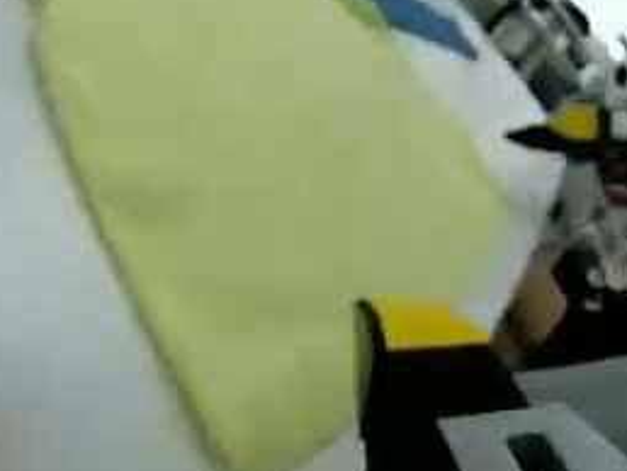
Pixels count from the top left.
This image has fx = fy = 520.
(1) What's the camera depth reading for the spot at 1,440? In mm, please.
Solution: 117 millimeters
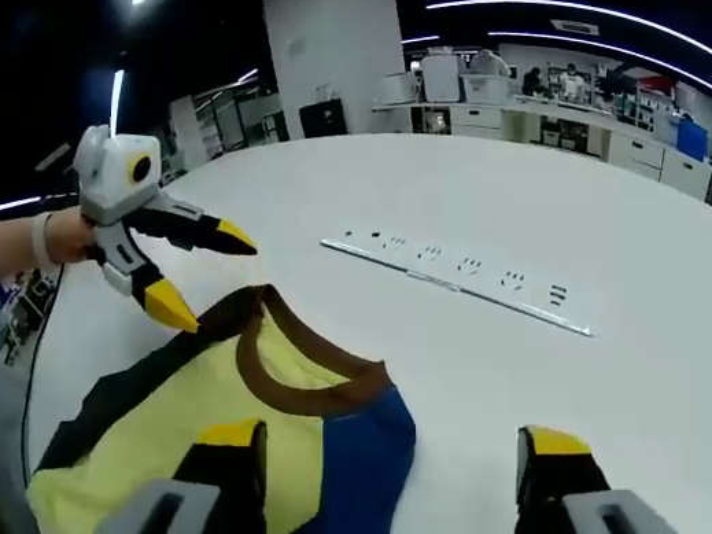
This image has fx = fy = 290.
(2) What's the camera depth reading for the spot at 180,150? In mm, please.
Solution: 4426 millimeters
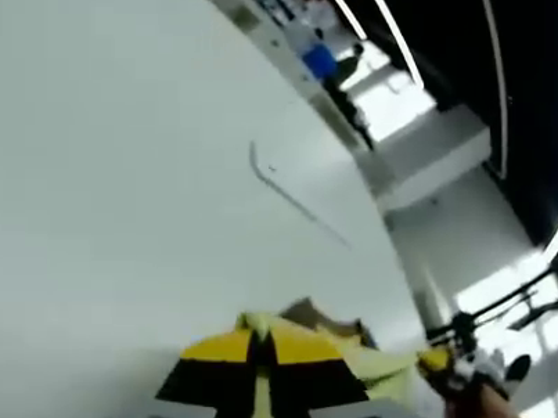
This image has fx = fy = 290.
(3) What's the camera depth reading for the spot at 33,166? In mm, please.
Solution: 101 millimeters
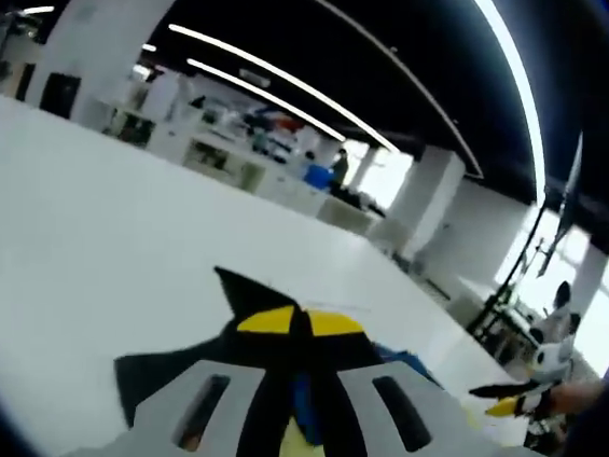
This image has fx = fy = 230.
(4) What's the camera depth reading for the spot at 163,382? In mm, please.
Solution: 142 millimeters
